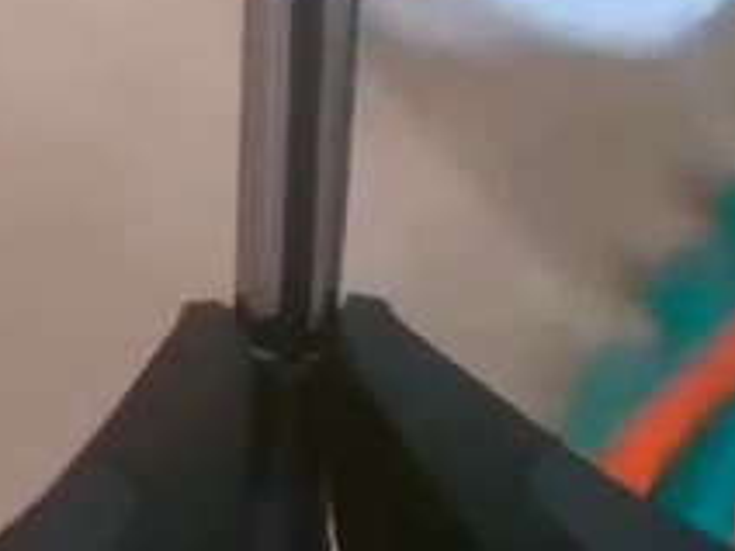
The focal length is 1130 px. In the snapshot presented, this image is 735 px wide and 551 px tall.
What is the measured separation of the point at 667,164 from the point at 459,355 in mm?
67

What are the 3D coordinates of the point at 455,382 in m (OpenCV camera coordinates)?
(0.006, 0.008, 0.089)

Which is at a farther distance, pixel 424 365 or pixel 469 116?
pixel 469 116

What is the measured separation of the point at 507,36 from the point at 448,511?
0.213 meters

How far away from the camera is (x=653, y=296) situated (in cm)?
28.2

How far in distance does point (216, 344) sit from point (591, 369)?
200mm

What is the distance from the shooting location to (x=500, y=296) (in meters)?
0.274

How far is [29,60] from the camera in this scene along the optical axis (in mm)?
246

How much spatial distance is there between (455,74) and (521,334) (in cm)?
6.3

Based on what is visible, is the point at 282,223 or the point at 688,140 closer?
the point at 282,223

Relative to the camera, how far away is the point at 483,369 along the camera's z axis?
0.899ft

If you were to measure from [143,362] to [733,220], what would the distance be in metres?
0.142

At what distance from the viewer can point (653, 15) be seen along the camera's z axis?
0.911ft

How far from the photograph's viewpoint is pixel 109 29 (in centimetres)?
25.0

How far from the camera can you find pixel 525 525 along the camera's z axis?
0.068 meters

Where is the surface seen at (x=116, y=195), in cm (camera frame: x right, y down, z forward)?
(-5.8, -1.8, 25.3)

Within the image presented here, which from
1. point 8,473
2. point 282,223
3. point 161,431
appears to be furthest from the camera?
point 8,473

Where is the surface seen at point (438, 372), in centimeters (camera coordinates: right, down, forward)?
(0.5, 0.7, 9.0)

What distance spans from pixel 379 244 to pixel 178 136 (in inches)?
2.09

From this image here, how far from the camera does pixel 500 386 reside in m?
0.275

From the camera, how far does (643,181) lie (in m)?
0.279

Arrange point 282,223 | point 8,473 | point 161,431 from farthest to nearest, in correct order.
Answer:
1. point 8,473
2. point 282,223
3. point 161,431

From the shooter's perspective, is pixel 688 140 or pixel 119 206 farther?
pixel 688 140
